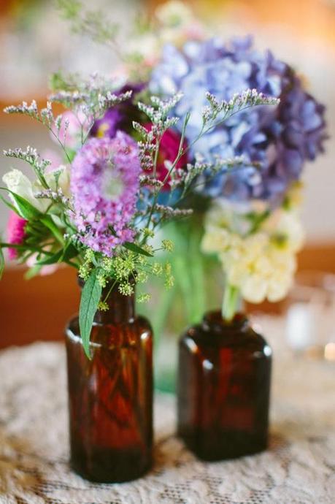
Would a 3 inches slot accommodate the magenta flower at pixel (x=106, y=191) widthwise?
Yep
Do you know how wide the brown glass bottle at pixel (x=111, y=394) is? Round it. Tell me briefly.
Something like 2 inches.
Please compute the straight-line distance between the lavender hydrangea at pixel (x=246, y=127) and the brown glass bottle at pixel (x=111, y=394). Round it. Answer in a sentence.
They're about 8 inches apart.
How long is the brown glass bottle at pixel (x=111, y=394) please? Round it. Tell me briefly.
5 inches.
